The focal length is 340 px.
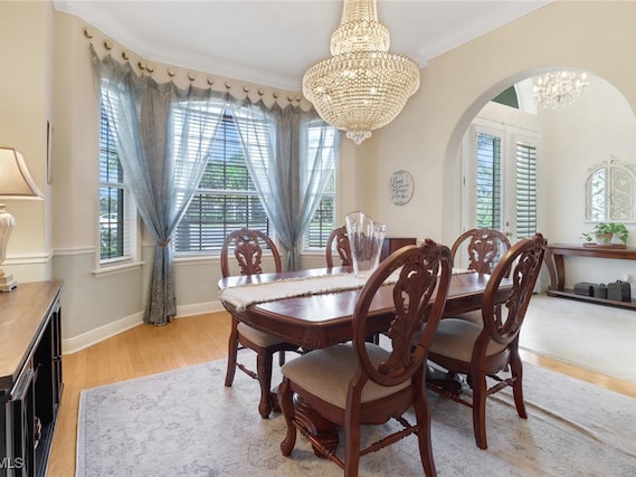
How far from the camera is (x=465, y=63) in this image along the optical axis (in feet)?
11.4

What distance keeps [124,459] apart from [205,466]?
0.40m

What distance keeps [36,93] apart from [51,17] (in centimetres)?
83

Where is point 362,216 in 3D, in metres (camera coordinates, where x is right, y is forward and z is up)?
(0.26, 2.07, 0.13)

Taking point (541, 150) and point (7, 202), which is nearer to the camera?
point (7, 202)

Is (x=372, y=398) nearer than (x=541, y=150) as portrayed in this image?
Yes

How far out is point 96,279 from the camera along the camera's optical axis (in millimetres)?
3097

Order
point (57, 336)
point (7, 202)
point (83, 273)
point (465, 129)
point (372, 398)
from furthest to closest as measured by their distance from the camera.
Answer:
point (465, 129) > point (83, 273) > point (7, 202) > point (57, 336) > point (372, 398)

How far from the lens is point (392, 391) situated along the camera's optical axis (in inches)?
54.8

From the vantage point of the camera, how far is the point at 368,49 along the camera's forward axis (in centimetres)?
224

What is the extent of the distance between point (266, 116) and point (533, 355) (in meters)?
3.76

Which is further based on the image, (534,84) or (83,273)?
(534,84)

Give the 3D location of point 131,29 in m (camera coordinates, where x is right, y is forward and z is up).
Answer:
(-1.82, 3.25, 2.03)

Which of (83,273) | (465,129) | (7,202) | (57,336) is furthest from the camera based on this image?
(465,129)

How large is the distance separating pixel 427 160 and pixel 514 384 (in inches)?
102

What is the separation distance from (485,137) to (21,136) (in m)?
5.06

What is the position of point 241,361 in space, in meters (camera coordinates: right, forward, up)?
(-0.61, 2.73, -0.99)

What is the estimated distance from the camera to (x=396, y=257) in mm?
1169

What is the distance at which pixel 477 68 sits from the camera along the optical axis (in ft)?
11.0

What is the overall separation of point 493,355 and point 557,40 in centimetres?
260

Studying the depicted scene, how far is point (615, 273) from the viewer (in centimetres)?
488

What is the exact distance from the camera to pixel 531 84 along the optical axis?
5.32m

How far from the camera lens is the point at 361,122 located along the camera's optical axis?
2.38 meters
